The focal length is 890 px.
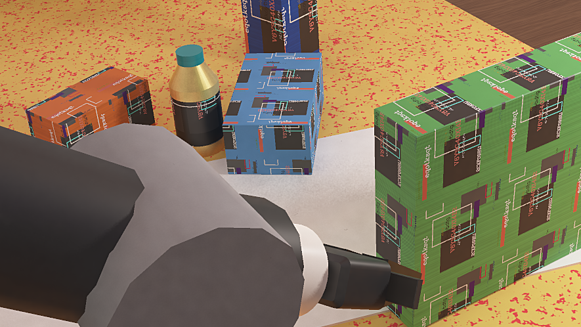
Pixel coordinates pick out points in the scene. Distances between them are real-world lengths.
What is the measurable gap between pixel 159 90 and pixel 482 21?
46.8cm

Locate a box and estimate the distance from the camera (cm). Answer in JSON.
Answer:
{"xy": [92, 107], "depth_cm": 97.8}

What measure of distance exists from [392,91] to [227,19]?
33.6 cm

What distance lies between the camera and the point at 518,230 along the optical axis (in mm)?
767

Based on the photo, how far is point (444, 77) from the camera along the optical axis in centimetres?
113.4

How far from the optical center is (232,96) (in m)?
0.990

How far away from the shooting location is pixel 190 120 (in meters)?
0.986

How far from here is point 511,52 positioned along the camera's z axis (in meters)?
1.182

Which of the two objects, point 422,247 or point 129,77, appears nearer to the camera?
point 422,247

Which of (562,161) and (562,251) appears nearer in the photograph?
(562,161)

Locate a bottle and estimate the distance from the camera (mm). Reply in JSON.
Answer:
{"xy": [196, 102], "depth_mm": 973}

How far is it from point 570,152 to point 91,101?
1.704 ft

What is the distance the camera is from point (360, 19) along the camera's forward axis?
1300mm

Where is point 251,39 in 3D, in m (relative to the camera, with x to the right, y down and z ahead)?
(-0.052, -0.166, 1.193)

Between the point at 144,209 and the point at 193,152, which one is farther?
the point at 193,152

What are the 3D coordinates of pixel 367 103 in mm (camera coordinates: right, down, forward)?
(94, -74, 1092)

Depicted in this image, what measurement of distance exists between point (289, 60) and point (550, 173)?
1.307 ft

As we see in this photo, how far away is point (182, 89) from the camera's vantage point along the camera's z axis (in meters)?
0.968

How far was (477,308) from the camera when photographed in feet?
2.550
